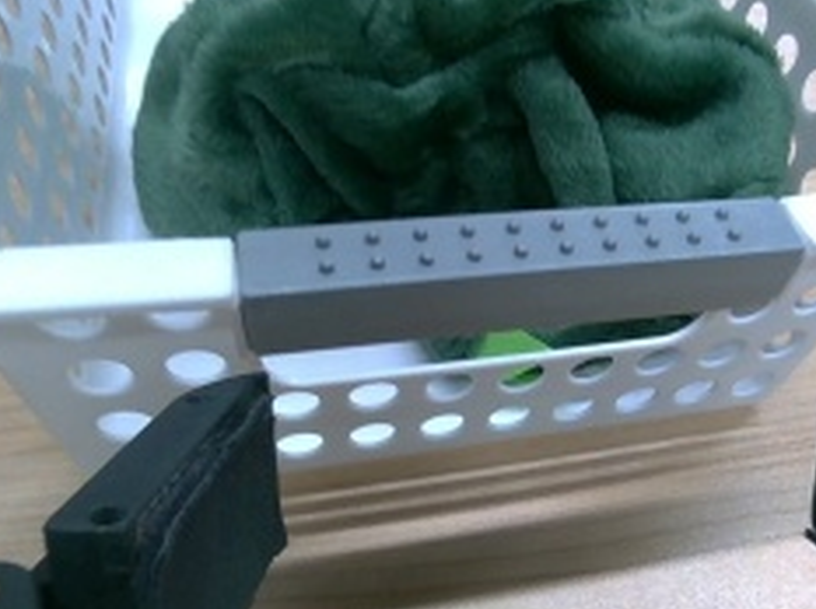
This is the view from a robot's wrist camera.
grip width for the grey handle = 0.016 m
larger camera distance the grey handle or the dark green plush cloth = the dark green plush cloth
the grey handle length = 0.078 m
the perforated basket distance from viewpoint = 0.094 m
